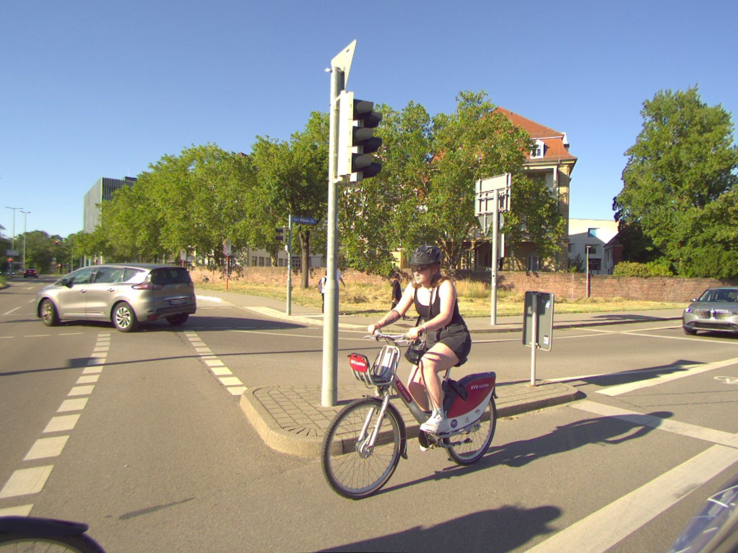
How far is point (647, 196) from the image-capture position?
53.7 m

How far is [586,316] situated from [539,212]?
80.8 feet

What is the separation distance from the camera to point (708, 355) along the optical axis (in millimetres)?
10162

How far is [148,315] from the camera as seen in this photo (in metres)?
10.7

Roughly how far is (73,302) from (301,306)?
8719 millimetres

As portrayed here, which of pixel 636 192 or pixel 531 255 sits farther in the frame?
pixel 636 192

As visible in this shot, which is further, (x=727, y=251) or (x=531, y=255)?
(x=531, y=255)

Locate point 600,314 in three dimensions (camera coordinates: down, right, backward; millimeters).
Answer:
(1655, 10379, -21001)

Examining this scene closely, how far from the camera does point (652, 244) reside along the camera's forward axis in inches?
2522

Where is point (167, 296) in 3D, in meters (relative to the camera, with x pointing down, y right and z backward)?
(0.46, -4.93, -11.00)

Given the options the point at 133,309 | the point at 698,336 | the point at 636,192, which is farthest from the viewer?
the point at 636,192

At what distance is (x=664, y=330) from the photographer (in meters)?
15.8

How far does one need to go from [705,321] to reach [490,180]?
812 centimetres

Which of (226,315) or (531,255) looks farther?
(531,255)

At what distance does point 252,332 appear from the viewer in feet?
37.4

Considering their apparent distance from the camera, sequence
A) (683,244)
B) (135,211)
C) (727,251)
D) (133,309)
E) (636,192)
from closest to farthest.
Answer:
(133,309) → (727,251) → (683,244) → (135,211) → (636,192)

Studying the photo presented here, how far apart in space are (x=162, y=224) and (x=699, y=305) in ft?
202

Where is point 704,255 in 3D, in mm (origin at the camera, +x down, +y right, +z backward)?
(-2071, 33282, -46638)

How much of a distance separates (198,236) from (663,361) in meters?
54.2

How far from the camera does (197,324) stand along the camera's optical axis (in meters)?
12.6

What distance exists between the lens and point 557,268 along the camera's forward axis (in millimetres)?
51911

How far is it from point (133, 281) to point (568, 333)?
12816 millimetres

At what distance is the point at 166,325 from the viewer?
39.5 ft
